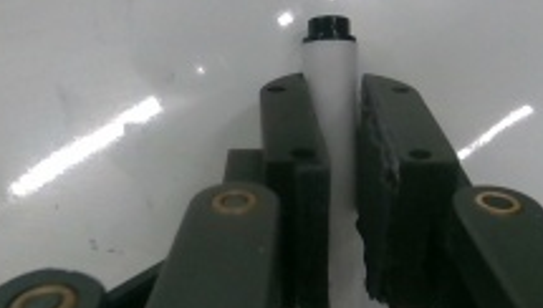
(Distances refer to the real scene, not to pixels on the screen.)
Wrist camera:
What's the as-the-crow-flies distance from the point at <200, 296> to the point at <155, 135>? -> 5.1 cm.
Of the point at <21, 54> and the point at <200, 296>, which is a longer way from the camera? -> The point at <21, 54>.
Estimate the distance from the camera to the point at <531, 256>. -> 6.5 cm.
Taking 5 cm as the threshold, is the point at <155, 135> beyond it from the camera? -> Yep.
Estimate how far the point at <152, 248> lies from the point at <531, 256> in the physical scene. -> 6.8 cm.
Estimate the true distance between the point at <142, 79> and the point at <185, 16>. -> 1.4 cm.
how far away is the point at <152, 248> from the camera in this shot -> 10.5 cm.
